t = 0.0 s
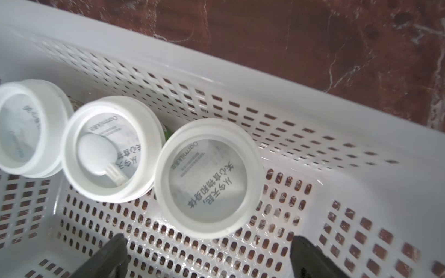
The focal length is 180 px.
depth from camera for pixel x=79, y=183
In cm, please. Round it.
12
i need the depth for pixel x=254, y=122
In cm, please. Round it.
12
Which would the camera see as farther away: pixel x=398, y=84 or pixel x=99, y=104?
pixel x=398, y=84
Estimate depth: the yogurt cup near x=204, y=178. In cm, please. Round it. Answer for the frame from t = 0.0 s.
12
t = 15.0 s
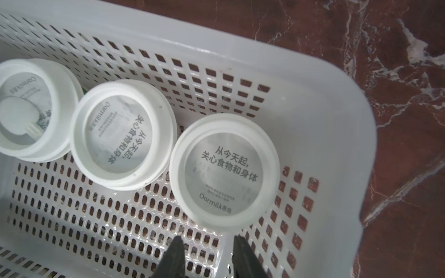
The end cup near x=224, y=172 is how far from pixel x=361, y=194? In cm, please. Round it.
7
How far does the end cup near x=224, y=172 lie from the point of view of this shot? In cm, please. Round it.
12
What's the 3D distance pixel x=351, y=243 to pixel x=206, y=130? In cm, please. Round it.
9
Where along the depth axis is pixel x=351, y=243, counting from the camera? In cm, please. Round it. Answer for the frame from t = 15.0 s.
9
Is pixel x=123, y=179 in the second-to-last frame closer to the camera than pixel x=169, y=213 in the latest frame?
Yes
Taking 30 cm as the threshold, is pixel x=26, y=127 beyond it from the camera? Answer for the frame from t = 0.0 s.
No
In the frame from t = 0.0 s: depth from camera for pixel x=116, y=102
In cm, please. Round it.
12
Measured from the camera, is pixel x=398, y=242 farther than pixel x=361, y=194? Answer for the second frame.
Yes
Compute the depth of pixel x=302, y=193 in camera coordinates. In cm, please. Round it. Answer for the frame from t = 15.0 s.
11
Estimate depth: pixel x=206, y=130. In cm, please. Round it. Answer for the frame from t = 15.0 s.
12
